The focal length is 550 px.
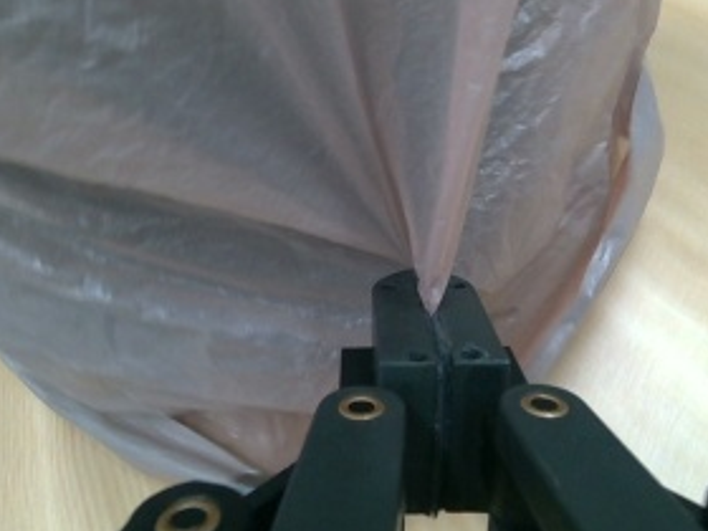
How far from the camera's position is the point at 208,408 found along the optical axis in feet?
0.464

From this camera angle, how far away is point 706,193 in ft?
0.622

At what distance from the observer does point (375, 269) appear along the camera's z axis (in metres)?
0.118

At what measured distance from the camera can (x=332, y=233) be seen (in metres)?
0.103

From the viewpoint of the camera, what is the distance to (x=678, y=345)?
15.7 cm

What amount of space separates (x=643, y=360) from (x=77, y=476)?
0.171m

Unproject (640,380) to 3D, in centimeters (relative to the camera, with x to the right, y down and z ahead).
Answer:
(8.2, 3.3, 15.3)

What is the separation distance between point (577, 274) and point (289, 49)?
4.68 inches

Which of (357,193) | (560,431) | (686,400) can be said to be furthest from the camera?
(686,400)

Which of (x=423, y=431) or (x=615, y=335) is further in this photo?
(x=615, y=335)

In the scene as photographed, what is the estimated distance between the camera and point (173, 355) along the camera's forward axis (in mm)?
125

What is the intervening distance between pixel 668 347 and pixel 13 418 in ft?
0.676

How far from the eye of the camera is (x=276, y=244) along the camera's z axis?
11.7 cm

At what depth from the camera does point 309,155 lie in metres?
0.094

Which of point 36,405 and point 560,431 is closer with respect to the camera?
point 560,431

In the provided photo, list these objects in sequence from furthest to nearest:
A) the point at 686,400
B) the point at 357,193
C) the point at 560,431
the point at 686,400, the point at 357,193, the point at 560,431

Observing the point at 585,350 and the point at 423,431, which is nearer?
the point at 423,431

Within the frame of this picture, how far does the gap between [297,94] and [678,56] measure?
22.0 centimetres

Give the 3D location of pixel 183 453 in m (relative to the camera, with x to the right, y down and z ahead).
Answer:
(-0.048, 0.053, 0.155)

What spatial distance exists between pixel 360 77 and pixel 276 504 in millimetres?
64

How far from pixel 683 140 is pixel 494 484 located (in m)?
0.185

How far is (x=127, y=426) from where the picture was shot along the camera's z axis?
15.5 cm

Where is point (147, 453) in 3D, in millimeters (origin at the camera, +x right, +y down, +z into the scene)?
(-57, 52, 152)
